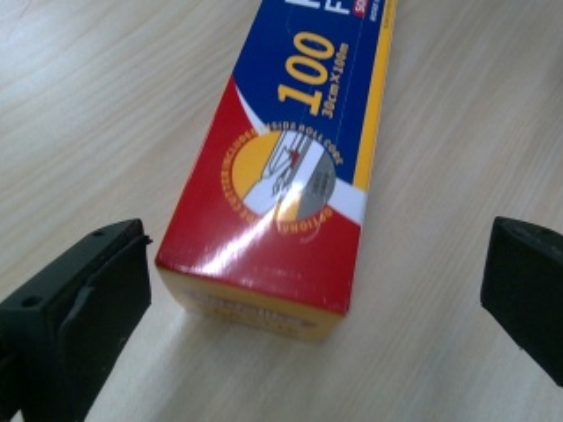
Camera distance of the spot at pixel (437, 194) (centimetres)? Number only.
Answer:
17.9
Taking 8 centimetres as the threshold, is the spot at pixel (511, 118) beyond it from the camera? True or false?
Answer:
true
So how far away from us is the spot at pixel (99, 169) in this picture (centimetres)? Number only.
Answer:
16.8
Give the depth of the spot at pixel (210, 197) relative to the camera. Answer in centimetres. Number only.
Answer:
10.9
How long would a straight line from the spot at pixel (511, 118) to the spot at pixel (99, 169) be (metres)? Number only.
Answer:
0.209
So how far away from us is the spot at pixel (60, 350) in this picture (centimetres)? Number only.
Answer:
6.0
